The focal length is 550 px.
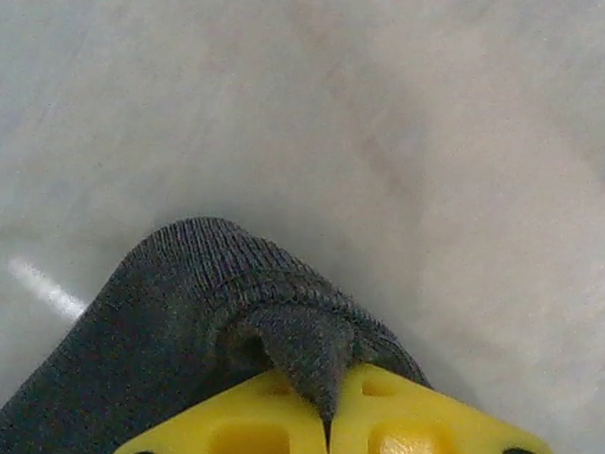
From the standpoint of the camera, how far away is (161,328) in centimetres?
9.6

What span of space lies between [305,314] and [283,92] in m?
0.039

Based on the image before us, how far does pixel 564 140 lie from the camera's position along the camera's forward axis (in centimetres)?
9.9

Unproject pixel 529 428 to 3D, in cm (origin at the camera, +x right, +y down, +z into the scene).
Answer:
(4.9, 4.3, 11.9)

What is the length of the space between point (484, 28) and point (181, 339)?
0.076 metres

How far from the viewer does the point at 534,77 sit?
3.77 inches

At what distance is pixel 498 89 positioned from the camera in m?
0.096

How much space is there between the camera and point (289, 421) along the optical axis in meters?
0.072

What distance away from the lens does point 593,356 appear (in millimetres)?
114

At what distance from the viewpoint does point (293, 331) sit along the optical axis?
0.084 meters

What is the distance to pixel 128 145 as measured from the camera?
9.8 centimetres

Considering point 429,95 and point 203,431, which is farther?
point 429,95

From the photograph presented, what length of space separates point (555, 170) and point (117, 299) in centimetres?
8.4

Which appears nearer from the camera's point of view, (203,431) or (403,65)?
(203,431)

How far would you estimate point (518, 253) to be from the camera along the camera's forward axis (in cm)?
10.6

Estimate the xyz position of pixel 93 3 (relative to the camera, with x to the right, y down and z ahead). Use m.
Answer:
(-0.035, -0.038, 0.090)

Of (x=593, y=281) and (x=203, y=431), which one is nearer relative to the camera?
(x=203, y=431)

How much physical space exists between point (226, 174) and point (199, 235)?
12 millimetres

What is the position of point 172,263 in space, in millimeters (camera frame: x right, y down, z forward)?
(-22, 6, 95)

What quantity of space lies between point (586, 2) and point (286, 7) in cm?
5.3

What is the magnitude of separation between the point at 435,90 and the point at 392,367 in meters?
0.050
